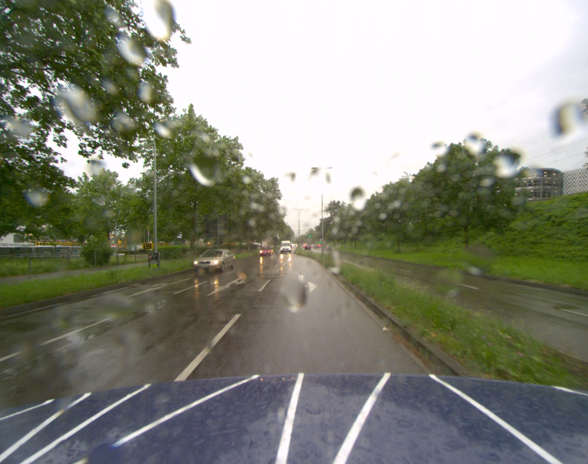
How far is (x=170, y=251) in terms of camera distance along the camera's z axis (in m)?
33.1

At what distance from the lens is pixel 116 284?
10721 millimetres

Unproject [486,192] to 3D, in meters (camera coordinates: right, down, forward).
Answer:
(14.52, -2.97, 19.00)

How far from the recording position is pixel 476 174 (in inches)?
829

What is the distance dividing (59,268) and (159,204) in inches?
312

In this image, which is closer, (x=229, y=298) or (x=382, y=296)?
(x=382, y=296)

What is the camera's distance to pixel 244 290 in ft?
31.7

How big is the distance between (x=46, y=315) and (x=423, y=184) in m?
24.5

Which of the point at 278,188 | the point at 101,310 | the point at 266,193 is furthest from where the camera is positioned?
the point at 278,188

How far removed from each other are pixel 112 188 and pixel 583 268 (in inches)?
1992

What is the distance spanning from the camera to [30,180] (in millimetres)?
10644

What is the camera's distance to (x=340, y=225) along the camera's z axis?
66224 millimetres

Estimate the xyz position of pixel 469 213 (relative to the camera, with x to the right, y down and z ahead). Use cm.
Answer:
(1393, -140, 1993)

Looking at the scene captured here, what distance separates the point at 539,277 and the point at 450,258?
13049mm

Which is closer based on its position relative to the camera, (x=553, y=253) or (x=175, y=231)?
(x=553, y=253)

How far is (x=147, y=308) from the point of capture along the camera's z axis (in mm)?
7229

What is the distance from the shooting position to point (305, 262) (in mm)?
23978

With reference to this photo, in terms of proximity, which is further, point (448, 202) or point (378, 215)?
point (378, 215)

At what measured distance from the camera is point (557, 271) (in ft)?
40.2

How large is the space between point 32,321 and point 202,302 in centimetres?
392

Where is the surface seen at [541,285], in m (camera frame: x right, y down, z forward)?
(10.17, 2.20, 10.08)

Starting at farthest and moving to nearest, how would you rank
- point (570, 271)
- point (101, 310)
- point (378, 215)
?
point (378, 215)
point (570, 271)
point (101, 310)

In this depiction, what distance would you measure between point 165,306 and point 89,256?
19953 millimetres
